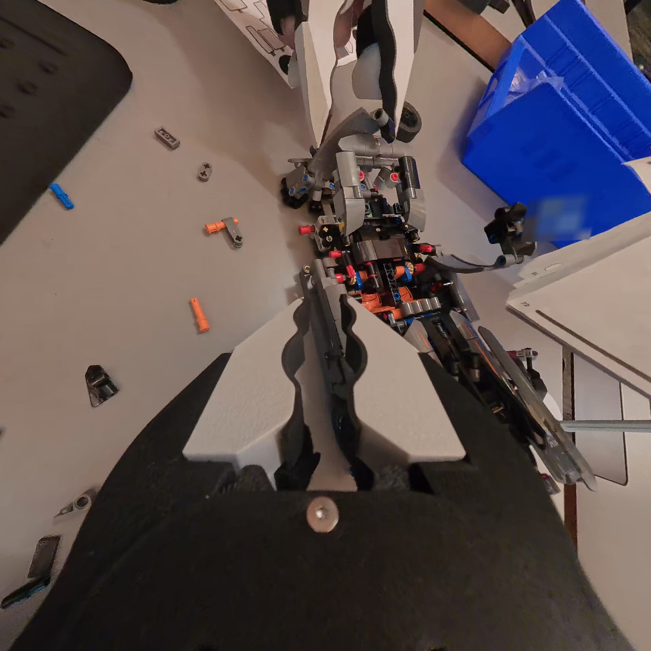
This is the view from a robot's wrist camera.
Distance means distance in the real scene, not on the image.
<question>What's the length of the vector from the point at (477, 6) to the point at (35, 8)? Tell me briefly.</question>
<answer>The distance is about 47.8 cm.</answer>
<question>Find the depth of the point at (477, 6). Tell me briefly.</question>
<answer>About 35.9 cm from the camera.</answer>
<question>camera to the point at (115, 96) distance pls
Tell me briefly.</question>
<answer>Depth: 19.9 cm.</answer>
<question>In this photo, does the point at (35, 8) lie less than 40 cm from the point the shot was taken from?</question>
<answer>yes</answer>
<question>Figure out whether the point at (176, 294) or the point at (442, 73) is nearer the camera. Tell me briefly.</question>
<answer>The point at (176, 294), by the look of it.</answer>
